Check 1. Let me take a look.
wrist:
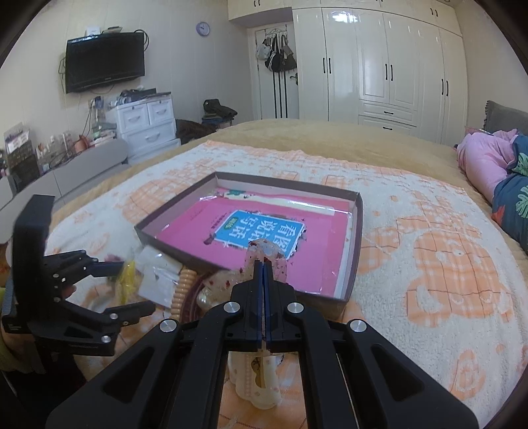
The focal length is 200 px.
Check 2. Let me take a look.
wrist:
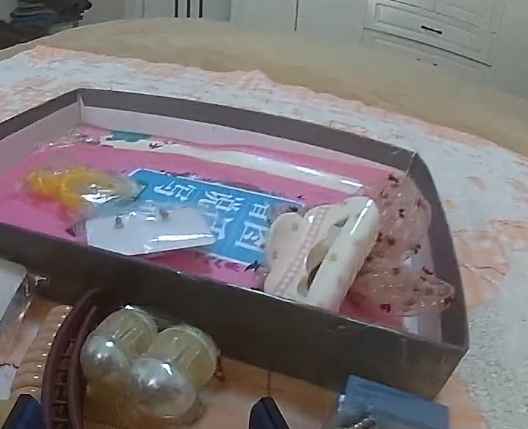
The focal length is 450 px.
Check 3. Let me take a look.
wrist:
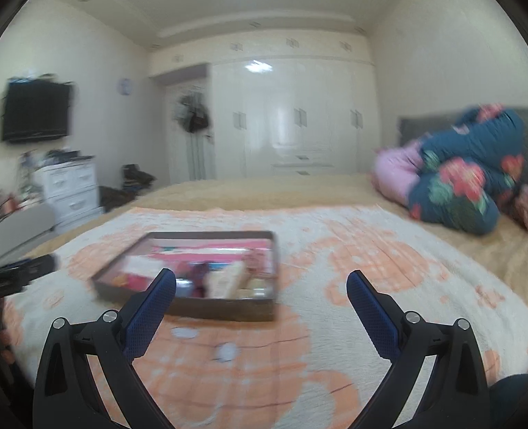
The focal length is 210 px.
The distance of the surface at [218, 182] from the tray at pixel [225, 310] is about 1.471 metres.
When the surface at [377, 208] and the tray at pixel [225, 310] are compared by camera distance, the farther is the surface at [377, 208].
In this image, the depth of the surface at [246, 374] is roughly 0.158 metres.
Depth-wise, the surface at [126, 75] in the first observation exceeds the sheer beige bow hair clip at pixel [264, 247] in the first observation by 0.949 metres.
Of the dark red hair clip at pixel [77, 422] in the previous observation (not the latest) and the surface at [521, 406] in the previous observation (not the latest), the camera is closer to the dark red hair clip at pixel [77, 422] in the previous observation (not the latest).
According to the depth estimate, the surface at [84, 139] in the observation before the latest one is 0.361 metres from the camera.
